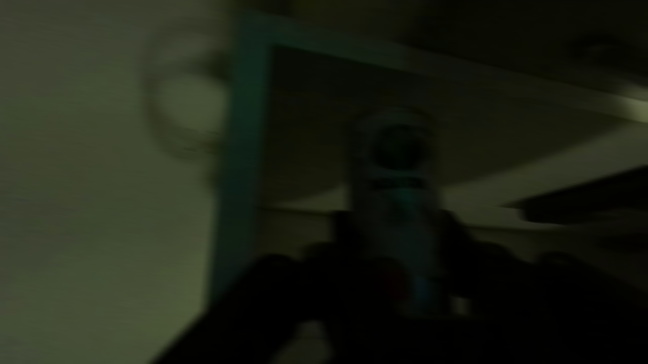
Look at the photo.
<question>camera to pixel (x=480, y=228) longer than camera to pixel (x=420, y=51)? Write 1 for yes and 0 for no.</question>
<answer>1</answer>
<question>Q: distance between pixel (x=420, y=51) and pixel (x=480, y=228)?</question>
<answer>It's about 50.7cm.</answer>
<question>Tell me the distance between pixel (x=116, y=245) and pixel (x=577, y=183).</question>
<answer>Best guess: 56.1cm.</answer>
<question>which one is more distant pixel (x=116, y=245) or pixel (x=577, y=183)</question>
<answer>My answer is pixel (x=116, y=245).</answer>
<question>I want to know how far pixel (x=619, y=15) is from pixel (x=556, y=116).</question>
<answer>My estimate is 6.5cm.</answer>
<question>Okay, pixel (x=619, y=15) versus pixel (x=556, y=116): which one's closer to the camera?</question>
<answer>The closer one is pixel (x=619, y=15).</answer>
